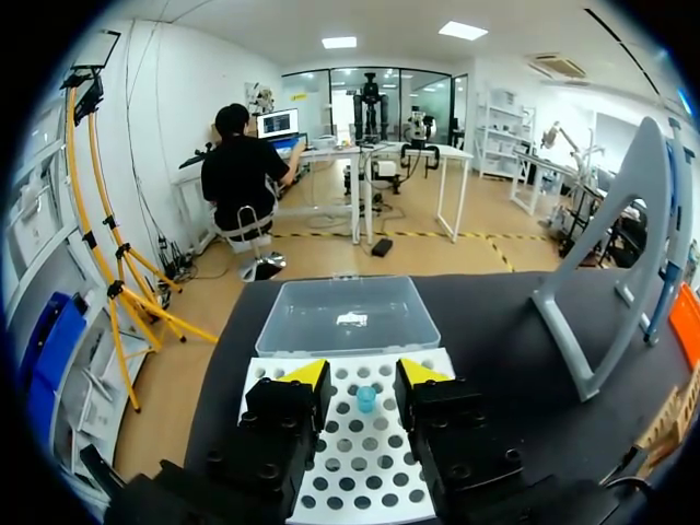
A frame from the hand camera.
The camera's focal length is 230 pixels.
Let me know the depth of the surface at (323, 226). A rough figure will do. That's 82 inches.
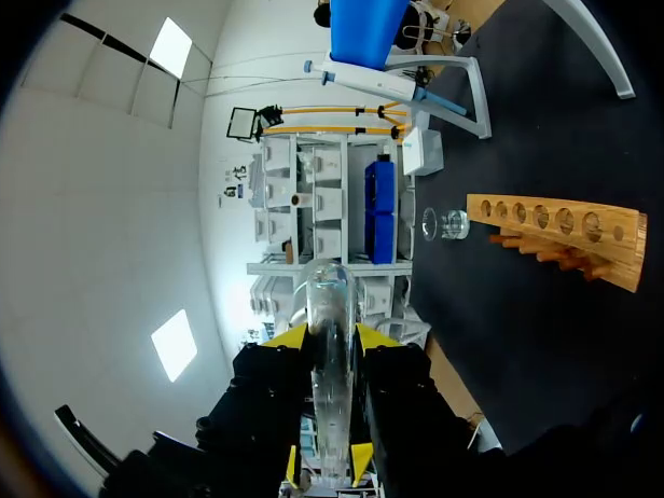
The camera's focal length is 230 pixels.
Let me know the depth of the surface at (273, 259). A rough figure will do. That's 91 inches.
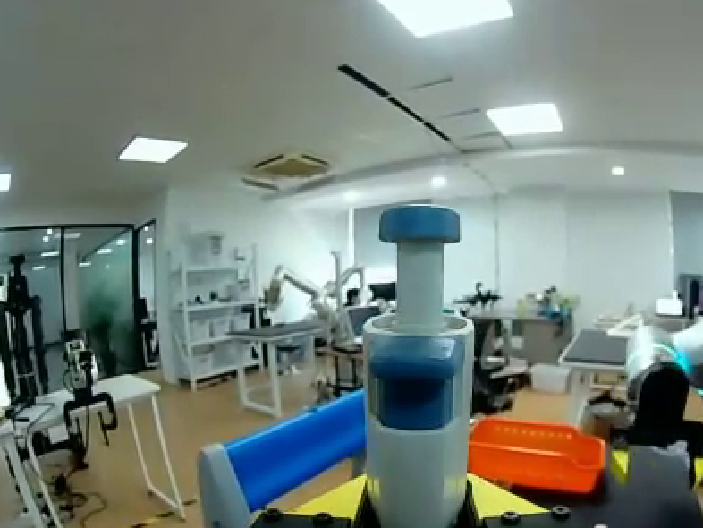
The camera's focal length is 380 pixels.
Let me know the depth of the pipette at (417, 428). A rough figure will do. That's 3 inches.
